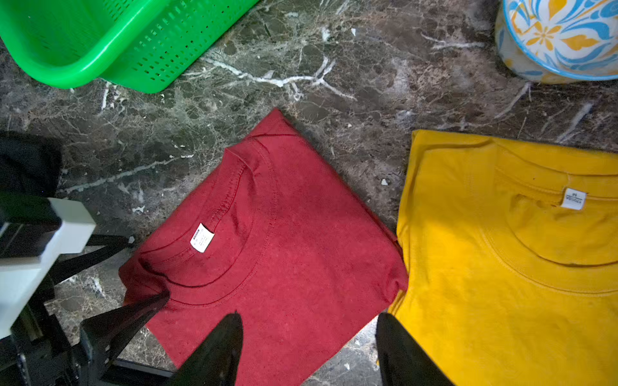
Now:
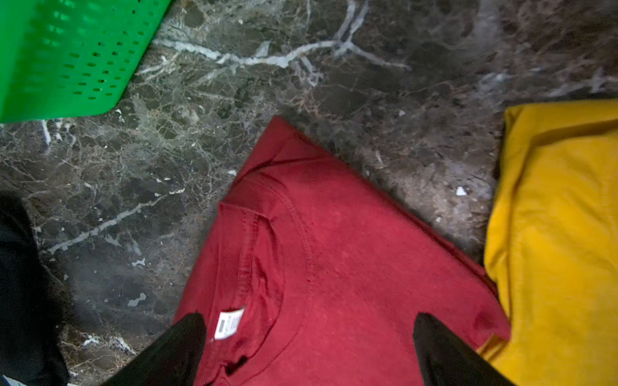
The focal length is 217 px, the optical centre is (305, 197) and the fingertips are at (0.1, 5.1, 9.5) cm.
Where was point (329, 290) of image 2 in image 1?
[284, 234]
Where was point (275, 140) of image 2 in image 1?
[270, 121]
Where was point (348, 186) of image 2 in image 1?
[311, 158]
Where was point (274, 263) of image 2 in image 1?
[248, 206]
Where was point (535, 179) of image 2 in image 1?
[424, 172]
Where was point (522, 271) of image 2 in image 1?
[417, 235]
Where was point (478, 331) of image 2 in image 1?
[388, 285]
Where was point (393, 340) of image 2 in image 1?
[324, 283]
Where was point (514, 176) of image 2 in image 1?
[413, 171]
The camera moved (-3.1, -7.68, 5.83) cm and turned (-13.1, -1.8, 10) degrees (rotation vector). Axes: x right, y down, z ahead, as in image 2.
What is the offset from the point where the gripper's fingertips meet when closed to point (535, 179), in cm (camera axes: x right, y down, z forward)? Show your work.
In image 1: (424, 172)
Lens distortion: small
Without the rotation = (424, 172) rotated by (13.1, 1.8, -10) degrees = (430, 95)
Shift in x = 430 - 535 = -105 px
Pixels from centre = 430 - 305 = 125 px
Depth = (focal length * move right - pixels from centre * move ahead) / shift = (217 * (-3.1) - 125 * 5.83) / (-105) = (-672.7 - 728.75) / (-105) = -1401.45 / (-105) = 13.3 cm
Right of the camera = (x - centre x) * depth / focal length = (535 - 305) * 13.3 / 217 = 14.1 cm
Down from the camera = (y - centre y) * depth / focal length = (179 - 197) * 13.3 / 217 = -1.1 cm
From the fingertips = (right, down, depth) - fingertips = (14.1, -1.1, 13.3) - (0.1, 5.1, 9.5) = (14.0, -6.2, 3.8) cm
Between the fingers? no
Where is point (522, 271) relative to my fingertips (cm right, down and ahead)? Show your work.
In image 1: (417, 235)
Lens distortion: small
Without the rotation = (417, 235) rotated by (13.1, 1.8, -10) degrees = (426, 165)
Shift in y = 165 - 271 = -106 px
Pixels from centre = 165 - 197 = -32 px
Depth = (focal length * move down - pixels from centre * move ahead) / shift = (217 * (-7.68) - (-32) * 5.83) / (-106) = (-1666.56 - (-186.56)) / (-106) = -1480 / (-106) = 14.0 cm
Right of the camera ~ 14.1 cm
Down from the camera ~ 4.4 cm
From the fingertips = (right, down, depth) - fingertips = (14.1, 4.4, 14.0) - (0.1, 5.1, 9.5) = (14.0, -0.7, 4.5) cm
Between the fingers? no
